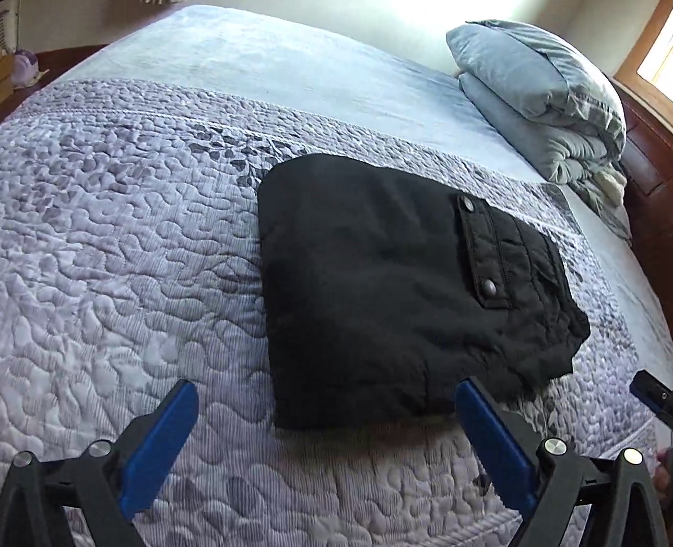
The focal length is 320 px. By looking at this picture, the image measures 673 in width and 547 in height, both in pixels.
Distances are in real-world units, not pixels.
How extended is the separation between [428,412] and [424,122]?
0.726m

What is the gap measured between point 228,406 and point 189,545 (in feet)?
0.331

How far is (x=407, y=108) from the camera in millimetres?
736

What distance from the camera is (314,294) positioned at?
0.182 meters

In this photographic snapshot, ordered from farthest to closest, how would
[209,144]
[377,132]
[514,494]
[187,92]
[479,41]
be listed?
[479,41], [377,132], [187,92], [209,144], [514,494]

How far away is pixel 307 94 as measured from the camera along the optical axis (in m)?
0.591

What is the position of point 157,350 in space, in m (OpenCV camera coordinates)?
(-0.124, 0.052, 0.192)

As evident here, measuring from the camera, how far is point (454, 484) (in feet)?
0.681

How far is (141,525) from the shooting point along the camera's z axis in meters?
0.119

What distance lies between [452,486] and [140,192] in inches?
15.65

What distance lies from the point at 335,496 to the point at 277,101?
59.6cm

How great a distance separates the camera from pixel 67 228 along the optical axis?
0.709 feet

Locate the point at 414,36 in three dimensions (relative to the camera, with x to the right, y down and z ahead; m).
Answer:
(0.465, -1.387, 1.456)

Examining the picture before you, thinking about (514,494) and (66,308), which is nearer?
(514,494)

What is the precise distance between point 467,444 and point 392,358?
14.2 cm

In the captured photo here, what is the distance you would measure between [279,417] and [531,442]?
13.4 centimetres

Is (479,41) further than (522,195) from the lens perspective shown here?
Yes

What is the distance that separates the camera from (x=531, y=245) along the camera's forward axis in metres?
0.298

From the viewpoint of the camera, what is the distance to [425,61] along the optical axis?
62.01 inches

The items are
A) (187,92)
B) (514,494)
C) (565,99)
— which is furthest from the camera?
(565,99)

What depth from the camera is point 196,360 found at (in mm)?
199

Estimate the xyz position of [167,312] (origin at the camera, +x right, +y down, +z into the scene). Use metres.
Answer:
(-0.125, 0.028, 0.212)

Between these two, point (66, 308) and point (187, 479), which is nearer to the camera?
point (187, 479)
